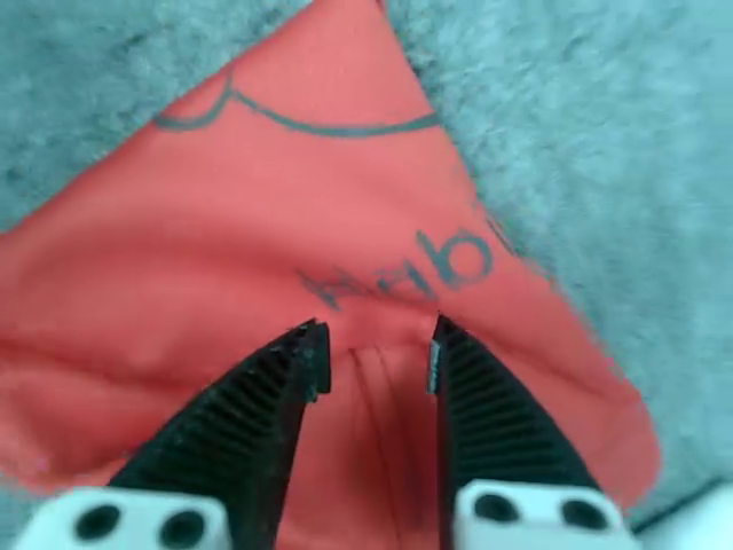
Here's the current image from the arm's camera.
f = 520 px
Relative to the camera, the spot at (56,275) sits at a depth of 13.5 cm.
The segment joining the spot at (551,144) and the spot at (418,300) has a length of 5.7 cm.
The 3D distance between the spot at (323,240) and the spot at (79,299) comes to 6.6 cm.
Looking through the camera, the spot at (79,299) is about 13.7 cm away.
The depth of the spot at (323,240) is 13.6 cm.
